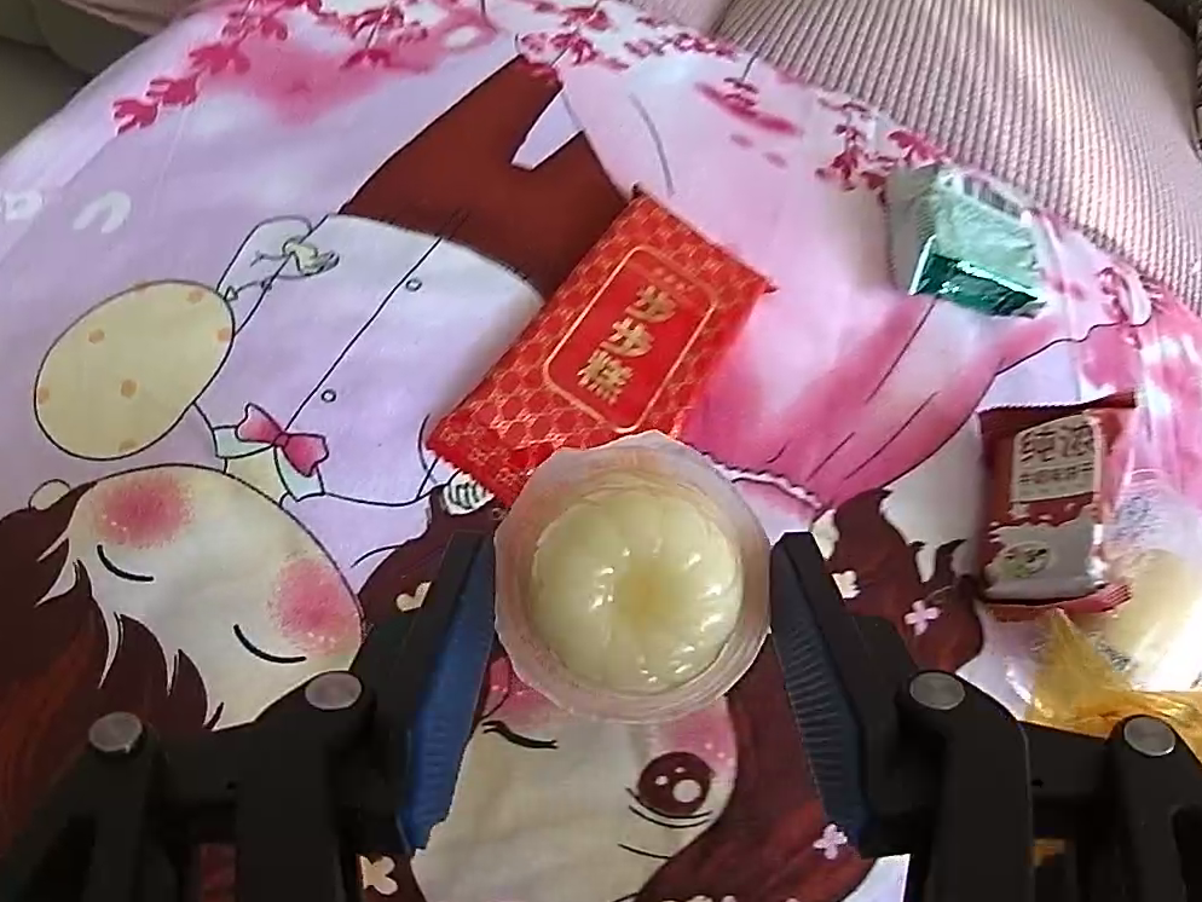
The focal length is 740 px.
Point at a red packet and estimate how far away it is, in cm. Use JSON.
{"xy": [606, 342], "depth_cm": 22.0}
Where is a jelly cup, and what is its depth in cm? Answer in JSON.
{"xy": [633, 580], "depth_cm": 10.0}
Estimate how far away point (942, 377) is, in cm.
26.3
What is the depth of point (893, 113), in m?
0.384
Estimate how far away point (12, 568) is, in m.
0.150
